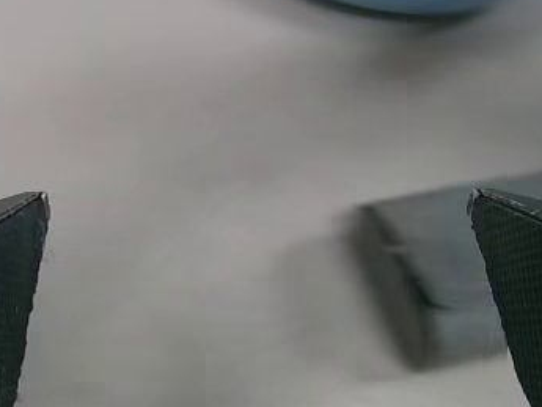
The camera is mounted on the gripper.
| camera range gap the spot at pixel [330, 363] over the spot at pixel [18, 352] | 12 centimetres |
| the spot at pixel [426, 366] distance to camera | 20 centimetres |
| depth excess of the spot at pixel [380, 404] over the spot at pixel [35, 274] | 10 centimetres |
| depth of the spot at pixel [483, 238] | 10 centimetres |
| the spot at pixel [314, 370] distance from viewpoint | 20 centimetres |
